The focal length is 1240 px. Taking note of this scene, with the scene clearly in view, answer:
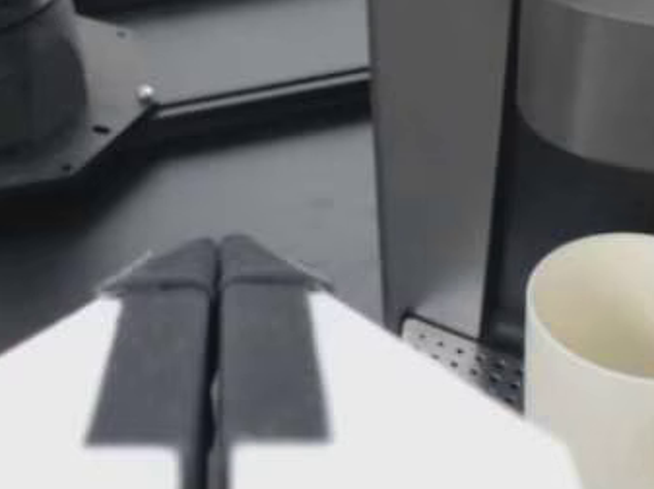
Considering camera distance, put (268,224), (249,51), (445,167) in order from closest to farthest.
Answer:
(445,167) → (268,224) → (249,51)

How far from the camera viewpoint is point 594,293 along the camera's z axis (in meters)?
0.470

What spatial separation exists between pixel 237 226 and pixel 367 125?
0.115 meters

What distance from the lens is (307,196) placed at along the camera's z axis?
2.188ft

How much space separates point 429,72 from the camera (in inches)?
18.10

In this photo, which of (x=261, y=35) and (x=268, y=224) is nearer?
(x=268, y=224)

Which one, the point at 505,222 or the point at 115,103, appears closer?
the point at 505,222

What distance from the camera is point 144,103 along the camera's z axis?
2.248 ft

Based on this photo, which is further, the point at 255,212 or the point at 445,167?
the point at 255,212

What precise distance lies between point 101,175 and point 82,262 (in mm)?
68

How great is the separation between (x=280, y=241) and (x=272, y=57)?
0.515 feet

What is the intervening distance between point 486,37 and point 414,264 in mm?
122

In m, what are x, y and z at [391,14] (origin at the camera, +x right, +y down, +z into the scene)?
(0.023, -0.083, 0.452)

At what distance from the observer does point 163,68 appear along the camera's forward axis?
0.741 metres

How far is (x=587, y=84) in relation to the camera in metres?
0.370

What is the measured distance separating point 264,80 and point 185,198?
0.325 feet

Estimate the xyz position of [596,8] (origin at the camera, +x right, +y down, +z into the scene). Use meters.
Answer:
(0.069, -0.061, 0.331)

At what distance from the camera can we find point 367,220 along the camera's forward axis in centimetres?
65.1

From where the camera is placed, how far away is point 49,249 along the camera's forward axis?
638 millimetres

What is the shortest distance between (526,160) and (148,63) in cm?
33.3

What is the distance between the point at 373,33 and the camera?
463 millimetres

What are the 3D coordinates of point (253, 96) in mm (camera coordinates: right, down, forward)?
(-42, -85, 707)

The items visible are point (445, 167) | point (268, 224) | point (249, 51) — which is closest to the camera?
point (445, 167)
